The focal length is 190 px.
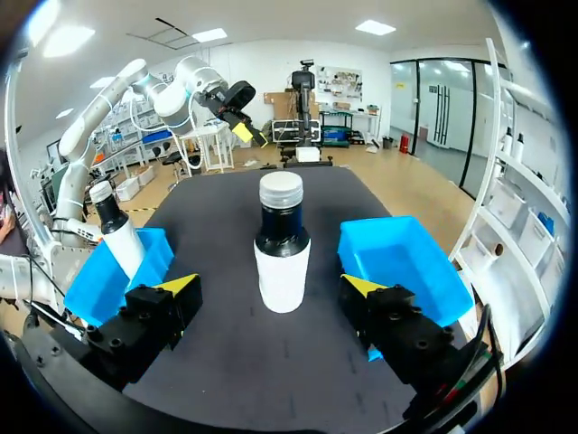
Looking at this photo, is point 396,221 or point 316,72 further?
point 316,72

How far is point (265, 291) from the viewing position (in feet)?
0.785

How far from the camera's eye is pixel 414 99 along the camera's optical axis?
118.49 inches

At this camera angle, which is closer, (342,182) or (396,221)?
(396,221)

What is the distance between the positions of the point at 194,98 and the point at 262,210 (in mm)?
425

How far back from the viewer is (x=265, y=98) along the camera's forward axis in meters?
3.669

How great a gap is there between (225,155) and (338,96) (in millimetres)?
3073

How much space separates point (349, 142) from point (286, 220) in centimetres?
427.7

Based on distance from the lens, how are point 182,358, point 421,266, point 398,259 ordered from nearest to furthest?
point 182,358, point 421,266, point 398,259

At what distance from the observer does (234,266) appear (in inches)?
13.40

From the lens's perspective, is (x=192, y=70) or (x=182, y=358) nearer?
(x=182, y=358)

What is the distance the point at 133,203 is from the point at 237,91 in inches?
106.04

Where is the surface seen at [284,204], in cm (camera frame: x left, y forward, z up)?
(-0.5, 16.7, 0.6)

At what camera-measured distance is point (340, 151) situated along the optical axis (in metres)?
3.501

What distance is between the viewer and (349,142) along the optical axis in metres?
3.920

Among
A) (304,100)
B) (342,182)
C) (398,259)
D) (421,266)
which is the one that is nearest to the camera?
(421,266)

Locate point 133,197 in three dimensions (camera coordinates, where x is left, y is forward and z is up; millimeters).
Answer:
(2258, 2338, 220)

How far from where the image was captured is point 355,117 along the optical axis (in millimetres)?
4033

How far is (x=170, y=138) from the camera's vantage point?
3524mm

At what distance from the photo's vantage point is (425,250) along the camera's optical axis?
266 mm

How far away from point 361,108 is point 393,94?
110.2 centimetres

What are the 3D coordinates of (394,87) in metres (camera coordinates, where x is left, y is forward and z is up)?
(-3.020, 3.514, 3.254)

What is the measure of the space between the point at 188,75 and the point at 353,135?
14.105 ft
